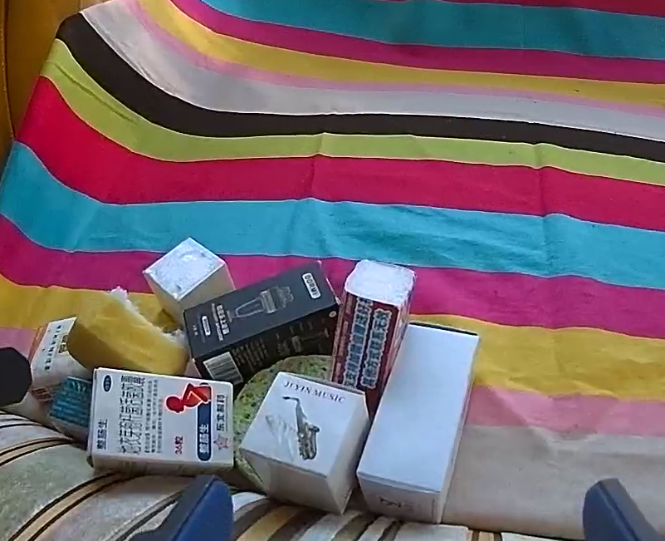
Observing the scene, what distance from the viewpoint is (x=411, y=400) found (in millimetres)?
213

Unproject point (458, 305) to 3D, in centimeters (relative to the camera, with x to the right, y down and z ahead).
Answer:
(7.5, 2.0, 29.9)

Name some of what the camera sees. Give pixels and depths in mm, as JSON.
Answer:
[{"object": "large rainbow-striped cloth", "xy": [568, 198], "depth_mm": 363}, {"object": "tall white box", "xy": [418, 422], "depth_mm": 205}, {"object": "red patterned box", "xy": [373, 331], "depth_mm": 216}, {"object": "white box marked JIYIN MUSIC", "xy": [302, 439], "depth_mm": 191}]

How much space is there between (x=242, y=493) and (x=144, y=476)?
0.049 meters

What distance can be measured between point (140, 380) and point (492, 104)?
1.413 ft

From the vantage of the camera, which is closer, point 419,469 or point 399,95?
point 419,469

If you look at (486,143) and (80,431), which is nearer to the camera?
(80,431)

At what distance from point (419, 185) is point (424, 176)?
0.047ft

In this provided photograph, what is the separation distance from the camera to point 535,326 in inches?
11.03

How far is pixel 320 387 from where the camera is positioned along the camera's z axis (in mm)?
208

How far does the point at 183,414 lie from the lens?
8.67 inches

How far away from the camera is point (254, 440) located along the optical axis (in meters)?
0.194

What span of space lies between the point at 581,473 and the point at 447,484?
0.235 feet

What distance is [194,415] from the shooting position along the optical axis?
0.222m

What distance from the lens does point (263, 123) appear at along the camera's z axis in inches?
20.50

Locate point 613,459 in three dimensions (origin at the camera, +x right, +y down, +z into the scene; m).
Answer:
(0.137, 0.091, 0.212)

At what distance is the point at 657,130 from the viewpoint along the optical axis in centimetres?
43.3

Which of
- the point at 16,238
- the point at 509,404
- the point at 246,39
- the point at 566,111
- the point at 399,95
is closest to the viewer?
the point at 509,404
